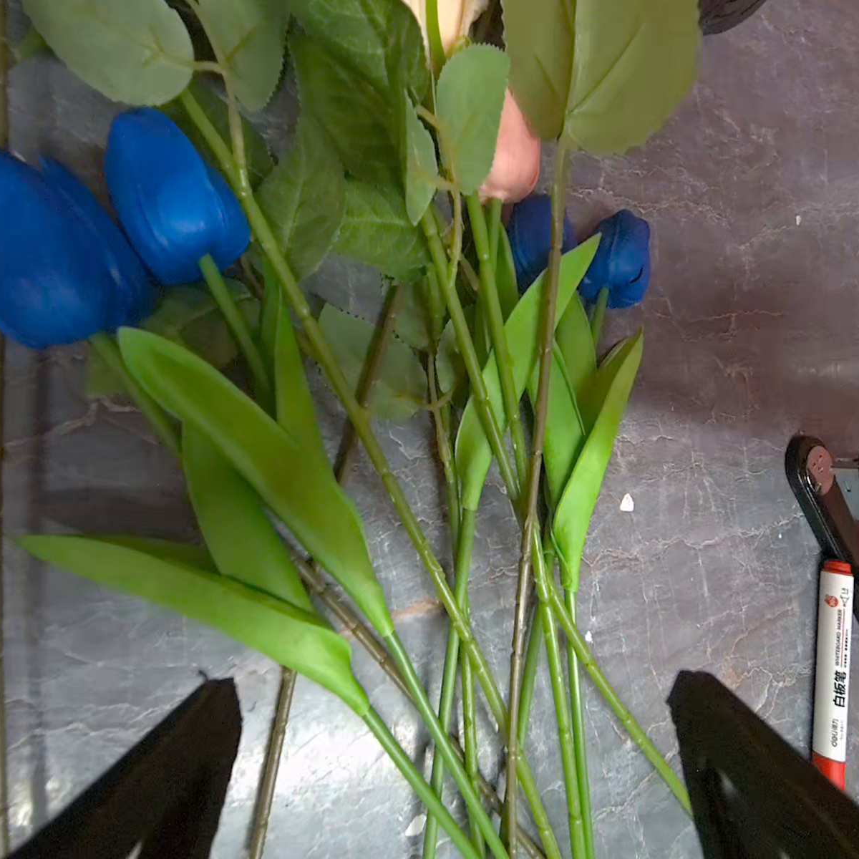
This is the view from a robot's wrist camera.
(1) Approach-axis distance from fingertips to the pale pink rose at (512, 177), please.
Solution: About 6.2 inches.
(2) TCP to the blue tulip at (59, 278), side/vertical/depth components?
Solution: 3.7 inches to the left, 2.6 inches up and 2.1 inches forward to reach the blue tulip at (59, 278).
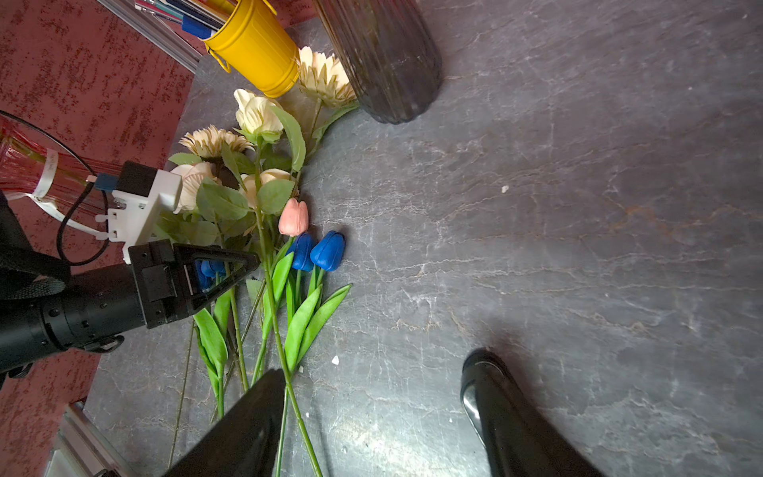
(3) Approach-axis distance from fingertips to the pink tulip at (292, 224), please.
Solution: About 9.3 inches.
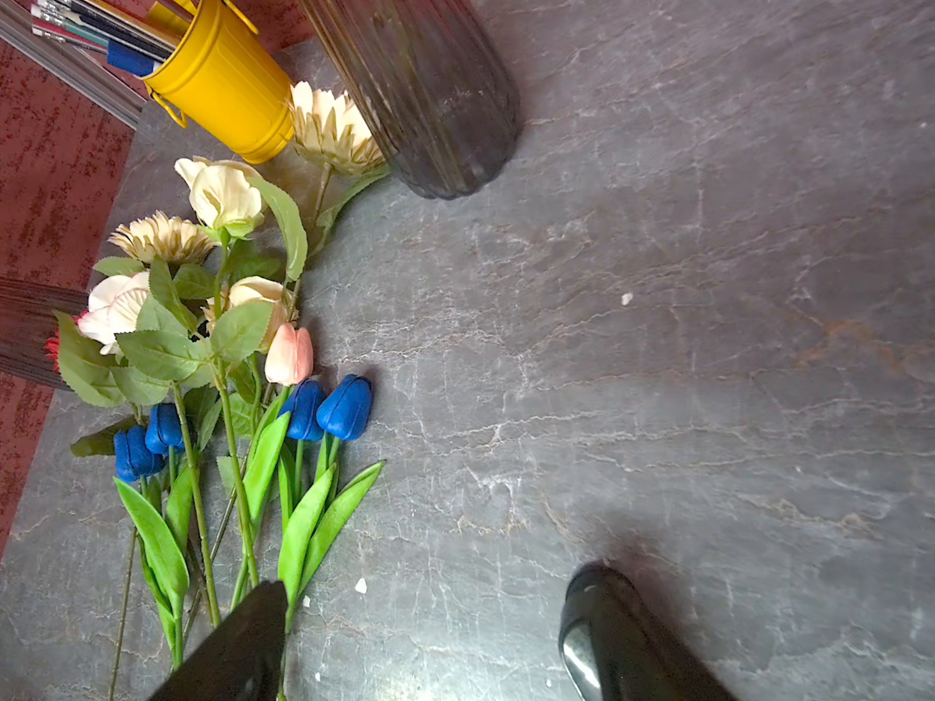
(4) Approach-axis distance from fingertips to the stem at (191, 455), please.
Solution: About 9.0 inches.
